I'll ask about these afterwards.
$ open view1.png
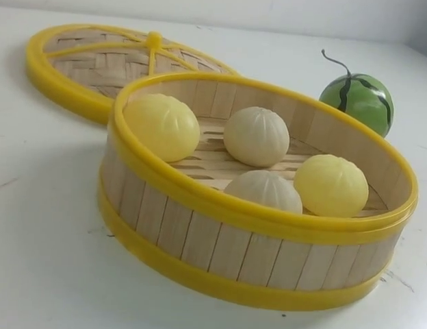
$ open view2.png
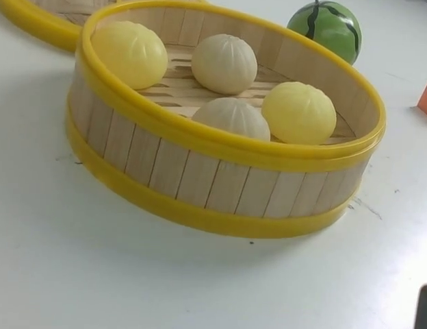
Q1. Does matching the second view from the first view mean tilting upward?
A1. no

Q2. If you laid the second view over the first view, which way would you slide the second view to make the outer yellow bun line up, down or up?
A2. down

